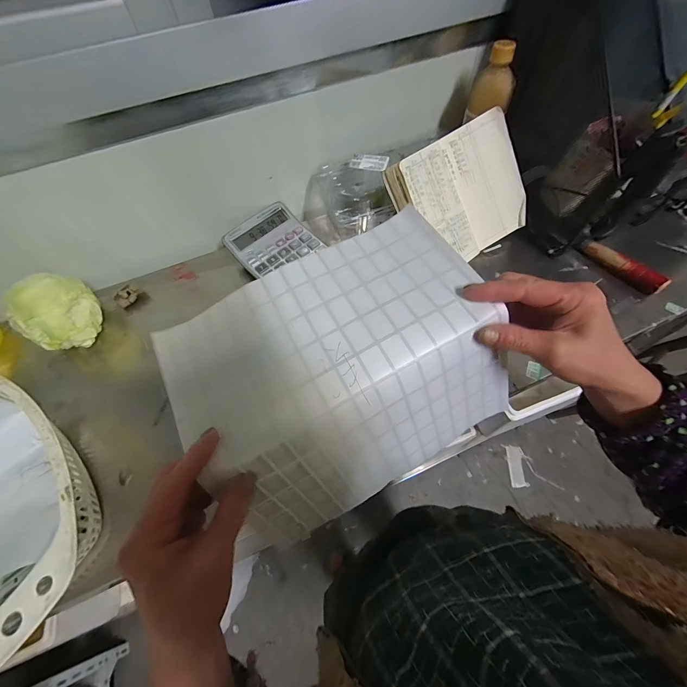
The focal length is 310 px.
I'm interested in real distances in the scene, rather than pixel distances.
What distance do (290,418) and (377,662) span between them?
18.8cm

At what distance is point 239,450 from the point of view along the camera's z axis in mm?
237

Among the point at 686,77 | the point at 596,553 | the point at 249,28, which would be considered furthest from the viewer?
the point at 249,28

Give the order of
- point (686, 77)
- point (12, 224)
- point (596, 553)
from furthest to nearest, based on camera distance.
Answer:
point (12, 224), point (686, 77), point (596, 553)

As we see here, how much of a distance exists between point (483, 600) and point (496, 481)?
1191 mm

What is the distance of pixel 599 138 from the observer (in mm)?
411

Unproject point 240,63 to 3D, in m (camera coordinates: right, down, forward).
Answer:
(-0.177, -0.481, 0.528)

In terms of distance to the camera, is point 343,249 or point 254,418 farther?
point 343,249

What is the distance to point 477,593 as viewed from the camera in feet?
0.75

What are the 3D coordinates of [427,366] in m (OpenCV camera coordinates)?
(0.070, 0.019, 0.254)

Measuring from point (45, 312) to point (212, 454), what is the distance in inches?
14.91

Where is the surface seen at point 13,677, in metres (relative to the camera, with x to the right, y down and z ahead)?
(-0.767, 0.776, 0.713)

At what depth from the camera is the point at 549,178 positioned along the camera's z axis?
0.48 m

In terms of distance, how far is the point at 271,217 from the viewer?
54.8cm

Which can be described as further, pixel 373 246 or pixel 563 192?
pixel 563 192

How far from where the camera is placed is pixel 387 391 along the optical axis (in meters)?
0.25

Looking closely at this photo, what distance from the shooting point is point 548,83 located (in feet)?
1.51

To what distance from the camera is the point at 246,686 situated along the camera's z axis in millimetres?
239

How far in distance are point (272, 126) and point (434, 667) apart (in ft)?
2.11

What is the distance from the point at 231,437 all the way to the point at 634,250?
34.62 inches

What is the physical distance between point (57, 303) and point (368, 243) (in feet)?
1.44

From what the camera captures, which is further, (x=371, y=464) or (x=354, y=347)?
(x=371, y=464)

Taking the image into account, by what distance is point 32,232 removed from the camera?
0.45 metres
